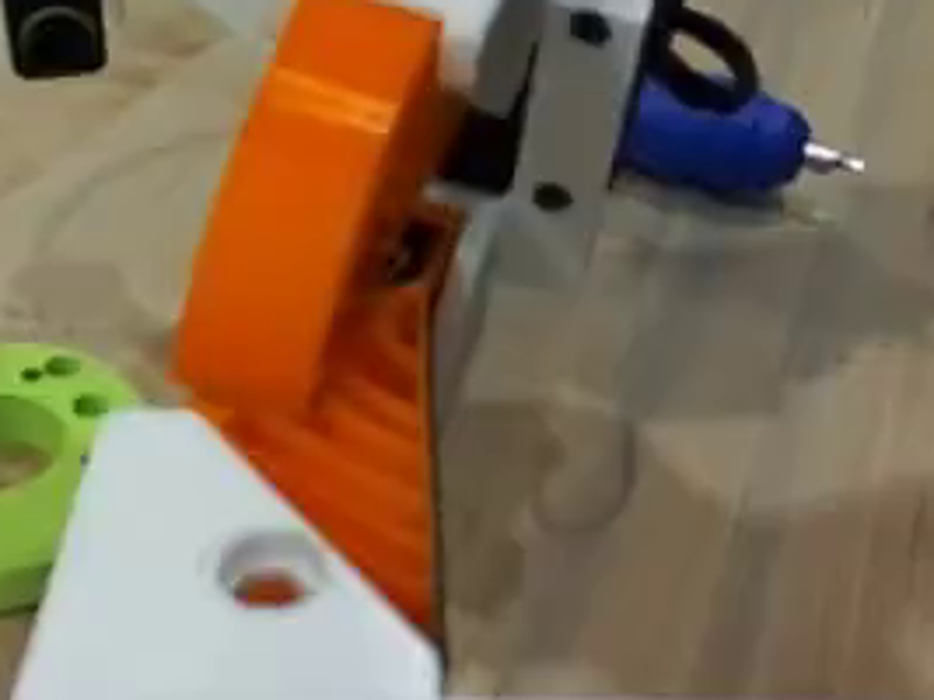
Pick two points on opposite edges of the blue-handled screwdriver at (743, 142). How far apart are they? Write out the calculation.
True span ≈ 3.8 cm
Endpoints: (739, 193), (748, 102)
Apparent span = sqrt((748 - 739)^2 + (193 - 102)^2) = 91 px
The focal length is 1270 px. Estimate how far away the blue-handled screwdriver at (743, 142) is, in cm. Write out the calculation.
Distance = focal length * true span / apparent span = 1270 * 3.8 / 91 = 53.0 cm
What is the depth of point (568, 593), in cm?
35.5
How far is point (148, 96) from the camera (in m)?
0.543
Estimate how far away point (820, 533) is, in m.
0.386
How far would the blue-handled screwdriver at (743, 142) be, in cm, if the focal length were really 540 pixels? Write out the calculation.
Distance = focal length * true span / apparent span = 540 * 3.8 / 91 = 22.5 cm
